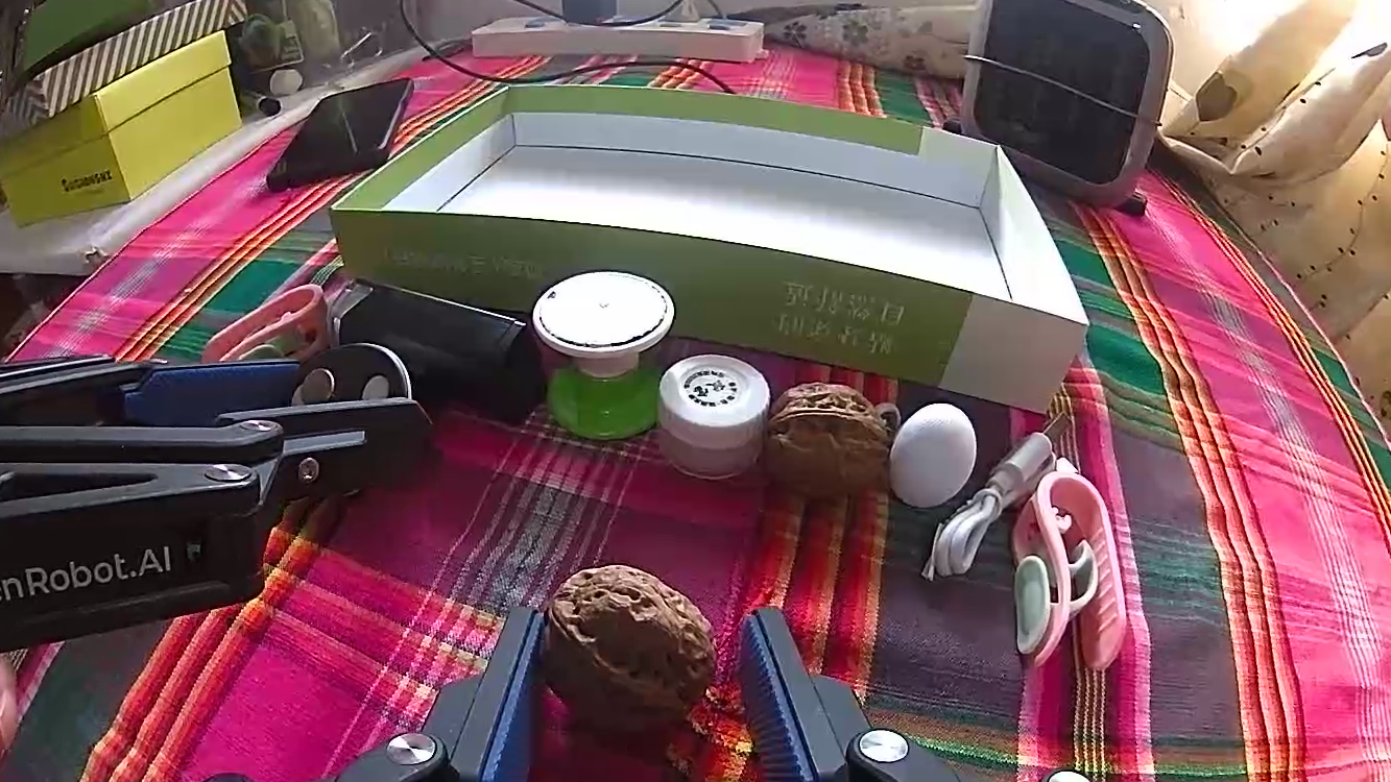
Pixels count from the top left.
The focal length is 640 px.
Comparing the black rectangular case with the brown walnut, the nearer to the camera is the brown walnut.
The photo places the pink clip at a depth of 12 centimeters.
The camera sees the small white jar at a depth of 15 centimeters.
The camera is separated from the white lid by 15 centimeters.
